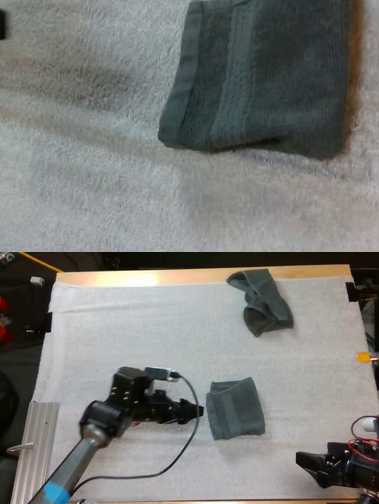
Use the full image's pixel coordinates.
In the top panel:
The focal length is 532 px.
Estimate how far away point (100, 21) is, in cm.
54.4
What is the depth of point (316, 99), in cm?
38.1
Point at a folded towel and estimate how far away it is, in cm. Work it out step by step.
Location: (268, 67)
Endpoints: (181, 45), (349, 57)
Size in pixels = sqrt((349 - 181)^2 + (57 - 45)^2) = 168 px
True size ≈ 12.9 cm
Depth = focal length * true size / size in pixels = 532 * 12.9 / 168 = 40.9 cm
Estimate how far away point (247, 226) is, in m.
0.415
